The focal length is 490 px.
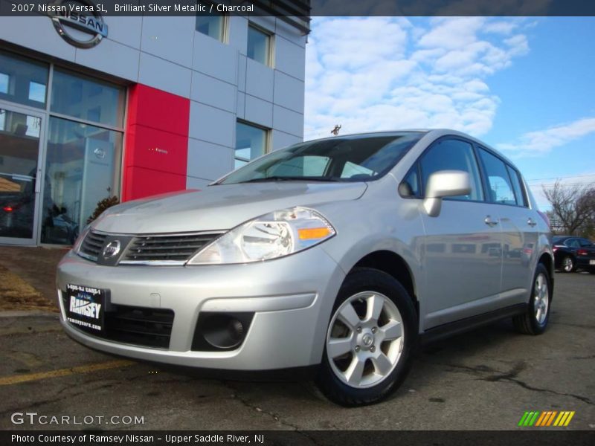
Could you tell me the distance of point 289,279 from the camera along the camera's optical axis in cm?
210

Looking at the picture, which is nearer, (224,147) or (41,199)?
(41,199)

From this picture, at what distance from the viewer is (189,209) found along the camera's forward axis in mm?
2441

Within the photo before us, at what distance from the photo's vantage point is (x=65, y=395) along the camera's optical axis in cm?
255

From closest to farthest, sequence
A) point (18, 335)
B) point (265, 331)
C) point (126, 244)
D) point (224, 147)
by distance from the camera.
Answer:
point (265, 331), point (126, 244), point (18, 335), point (224, 147)

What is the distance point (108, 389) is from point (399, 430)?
1.55 m

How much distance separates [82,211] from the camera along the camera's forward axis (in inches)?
372

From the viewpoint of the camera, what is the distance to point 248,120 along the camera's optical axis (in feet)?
40.5

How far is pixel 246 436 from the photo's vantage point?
6.91ft

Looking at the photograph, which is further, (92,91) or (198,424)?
(92,91)

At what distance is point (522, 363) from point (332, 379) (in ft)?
6.23

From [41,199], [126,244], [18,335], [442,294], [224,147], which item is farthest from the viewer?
[224,147]

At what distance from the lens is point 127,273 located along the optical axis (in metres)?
2.28

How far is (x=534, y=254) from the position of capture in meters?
4.23

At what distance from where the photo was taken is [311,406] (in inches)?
96.0

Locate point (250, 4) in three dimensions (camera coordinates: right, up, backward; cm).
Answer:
(-120, 553, -1241)

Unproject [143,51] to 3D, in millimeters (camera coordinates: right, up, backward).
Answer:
(-3126, 3472, -9914)

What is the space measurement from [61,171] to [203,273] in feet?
26.9

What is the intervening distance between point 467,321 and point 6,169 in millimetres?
8134

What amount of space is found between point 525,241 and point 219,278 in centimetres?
298

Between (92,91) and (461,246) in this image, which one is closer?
(461,246)

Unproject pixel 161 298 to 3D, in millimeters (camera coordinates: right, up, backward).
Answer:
(-596, -330, -2139)

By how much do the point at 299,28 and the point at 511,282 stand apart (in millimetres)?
11635
